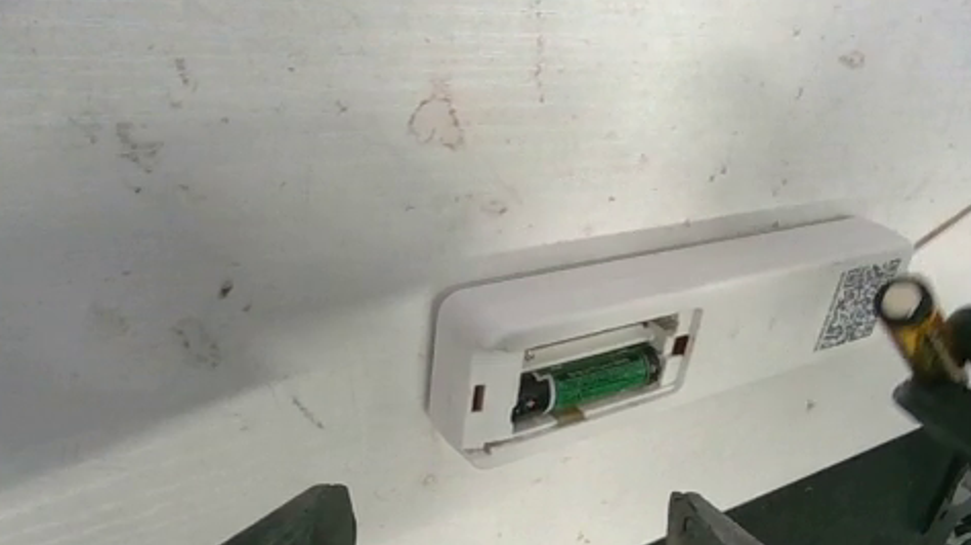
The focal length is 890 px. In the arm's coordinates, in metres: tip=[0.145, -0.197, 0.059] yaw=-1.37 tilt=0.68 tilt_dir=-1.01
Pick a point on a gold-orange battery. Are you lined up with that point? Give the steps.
Gold-orange battery: at (908, 310)
Going straight down, the gripper lands at: (361, 358)
Offset right in the picture ≈ 0.074 m
Offset up in the picture ≈ 0.021 m
Picture right, in the arm's axes = (cos(yaw), sin(yaw)) = (cos(-1.37), sin(-1.37)) = (0.199, -0.980)
Picture up, in the arm's axes = (-sin(yaw), cos(yaw)) = (0.980, 0.199)
Move = offset right * picture right + offset up * picture up = 0.074 * (0.199, -0.980) + 0.021 * (0.980, 0.199) = (0.035, -0.068) m
Goal = tip + move = (0.145, -0.197) + (0.035, -0.068) = (0.180, -0.265) m
Length of the move = sqrt(0.035^2 + (-0.068)^2) = 0.076 m
Lined up (within 0.02 m)? 0.076 >= 0.02, so no
